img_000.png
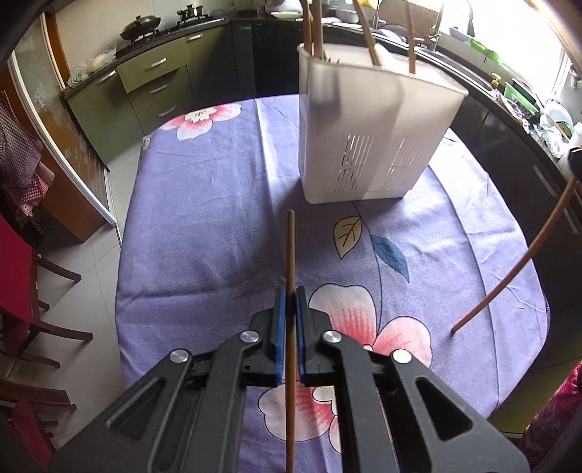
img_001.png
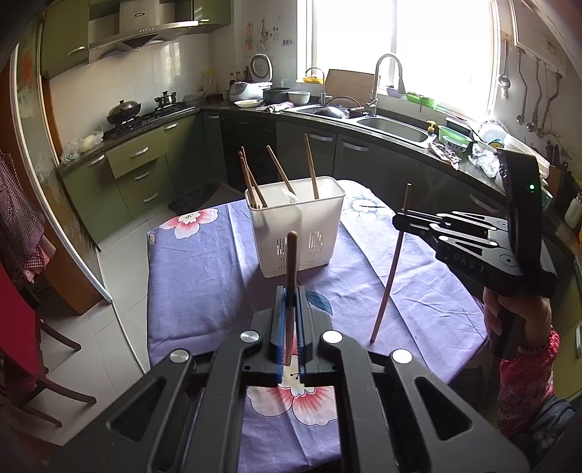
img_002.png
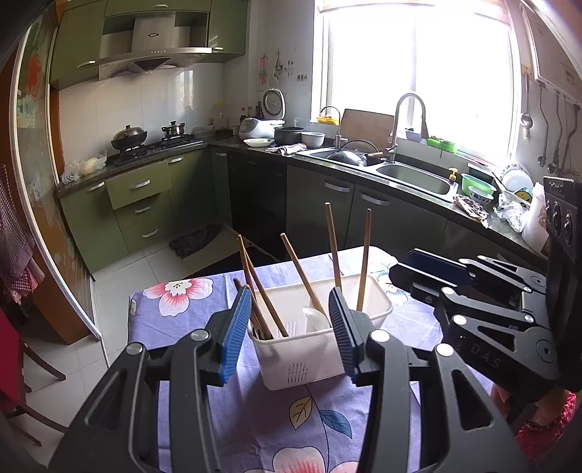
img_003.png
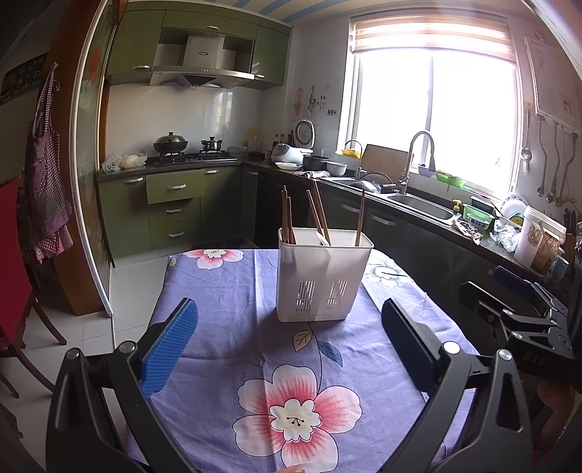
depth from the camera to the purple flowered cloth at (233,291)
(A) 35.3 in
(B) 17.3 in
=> (B)
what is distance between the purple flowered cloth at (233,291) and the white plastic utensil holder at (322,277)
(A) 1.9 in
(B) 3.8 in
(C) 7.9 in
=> (C)
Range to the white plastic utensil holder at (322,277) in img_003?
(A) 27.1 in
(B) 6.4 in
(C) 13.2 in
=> (C)
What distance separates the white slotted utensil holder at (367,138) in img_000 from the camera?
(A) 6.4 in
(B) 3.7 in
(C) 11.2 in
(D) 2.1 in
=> (A)
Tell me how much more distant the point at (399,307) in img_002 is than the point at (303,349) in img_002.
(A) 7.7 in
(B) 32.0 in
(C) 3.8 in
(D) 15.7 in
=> (A)
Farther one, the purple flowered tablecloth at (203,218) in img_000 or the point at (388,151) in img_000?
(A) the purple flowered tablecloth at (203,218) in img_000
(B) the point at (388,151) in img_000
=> (A)
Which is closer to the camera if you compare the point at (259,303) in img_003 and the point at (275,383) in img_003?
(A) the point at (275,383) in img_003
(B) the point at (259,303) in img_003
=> (A)
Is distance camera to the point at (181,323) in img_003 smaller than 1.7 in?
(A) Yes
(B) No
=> (B)
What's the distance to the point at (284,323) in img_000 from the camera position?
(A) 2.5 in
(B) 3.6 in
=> (B)
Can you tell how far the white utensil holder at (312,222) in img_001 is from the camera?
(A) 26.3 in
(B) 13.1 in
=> (B)
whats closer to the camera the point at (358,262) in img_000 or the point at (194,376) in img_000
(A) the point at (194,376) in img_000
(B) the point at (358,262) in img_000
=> (A)
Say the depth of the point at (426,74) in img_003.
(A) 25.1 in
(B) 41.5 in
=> (B)
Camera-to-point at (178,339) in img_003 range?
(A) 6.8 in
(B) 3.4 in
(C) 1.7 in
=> (B)
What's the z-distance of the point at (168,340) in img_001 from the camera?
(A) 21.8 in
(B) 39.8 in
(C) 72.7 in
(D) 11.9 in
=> (D)
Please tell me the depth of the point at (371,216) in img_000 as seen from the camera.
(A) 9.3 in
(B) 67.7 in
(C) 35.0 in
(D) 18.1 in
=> (A)
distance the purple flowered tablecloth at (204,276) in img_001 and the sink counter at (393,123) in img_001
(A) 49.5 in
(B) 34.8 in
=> (A)
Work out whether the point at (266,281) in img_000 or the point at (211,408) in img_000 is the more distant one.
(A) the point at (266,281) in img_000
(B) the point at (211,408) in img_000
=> (A)
